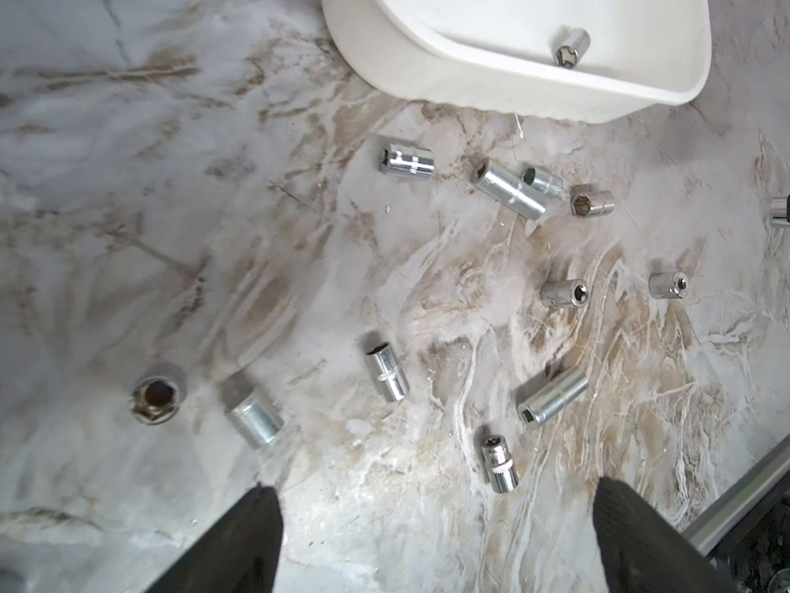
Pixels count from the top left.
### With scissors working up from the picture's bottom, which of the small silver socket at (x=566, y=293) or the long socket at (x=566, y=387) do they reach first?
The long socket.

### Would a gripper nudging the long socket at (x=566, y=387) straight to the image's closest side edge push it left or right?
Right.

